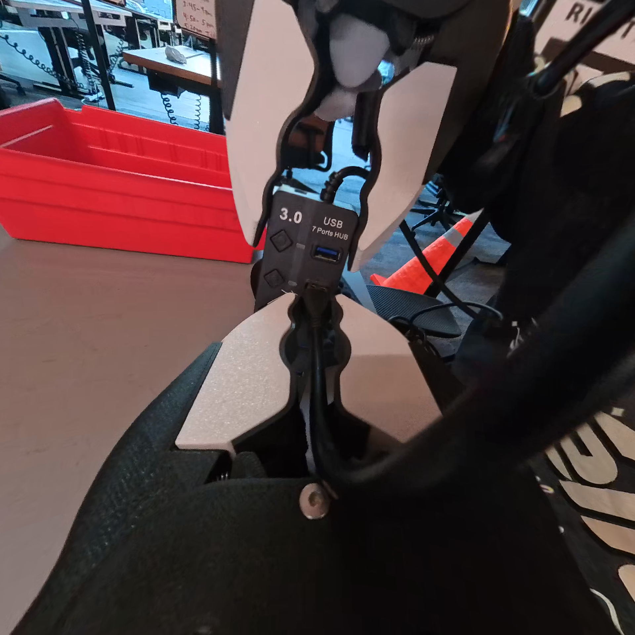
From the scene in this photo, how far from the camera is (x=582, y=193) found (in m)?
0.246

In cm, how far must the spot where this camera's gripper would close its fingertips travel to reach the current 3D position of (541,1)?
61.9

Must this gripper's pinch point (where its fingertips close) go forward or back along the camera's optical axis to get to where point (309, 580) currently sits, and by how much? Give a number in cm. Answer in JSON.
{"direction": "back", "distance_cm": 10.3}

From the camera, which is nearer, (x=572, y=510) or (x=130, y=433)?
(x=130, y=433)

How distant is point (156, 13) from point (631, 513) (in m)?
7.379

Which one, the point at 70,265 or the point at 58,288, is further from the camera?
the point at 70,265

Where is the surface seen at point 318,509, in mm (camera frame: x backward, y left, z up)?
(-53, 0, -38)

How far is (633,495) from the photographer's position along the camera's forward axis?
0.171m

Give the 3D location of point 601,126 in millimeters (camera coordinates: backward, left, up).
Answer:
(-229, -245, 164)

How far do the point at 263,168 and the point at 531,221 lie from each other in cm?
30.5

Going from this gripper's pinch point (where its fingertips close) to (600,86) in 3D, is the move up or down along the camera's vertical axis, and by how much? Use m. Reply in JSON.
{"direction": "up", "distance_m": 0.193}

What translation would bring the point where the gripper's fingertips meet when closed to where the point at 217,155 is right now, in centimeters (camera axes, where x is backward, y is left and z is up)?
(-29.5, 16.3, 25.7)

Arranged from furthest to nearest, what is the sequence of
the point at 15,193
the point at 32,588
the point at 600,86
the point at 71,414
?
the point at 15,193, the point at 600,86, the point at 71,414, the point at 32,588

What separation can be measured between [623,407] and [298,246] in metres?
0.245

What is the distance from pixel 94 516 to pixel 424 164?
154 mm

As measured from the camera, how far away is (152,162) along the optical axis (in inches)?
16.72

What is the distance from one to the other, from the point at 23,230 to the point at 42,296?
0.332ft

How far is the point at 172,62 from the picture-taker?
1317 millimetres

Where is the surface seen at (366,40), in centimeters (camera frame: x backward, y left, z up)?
(-11.0, -2.0, 11.4)

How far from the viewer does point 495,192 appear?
282 mm

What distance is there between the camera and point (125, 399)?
0.691ft

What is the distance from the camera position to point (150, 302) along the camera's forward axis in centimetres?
28.5

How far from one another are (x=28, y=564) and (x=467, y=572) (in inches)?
8.76

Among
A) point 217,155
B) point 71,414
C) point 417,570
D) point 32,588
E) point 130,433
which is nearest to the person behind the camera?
point 417,570

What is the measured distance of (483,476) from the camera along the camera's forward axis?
0.156ft

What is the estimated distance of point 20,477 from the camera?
0.165 meters
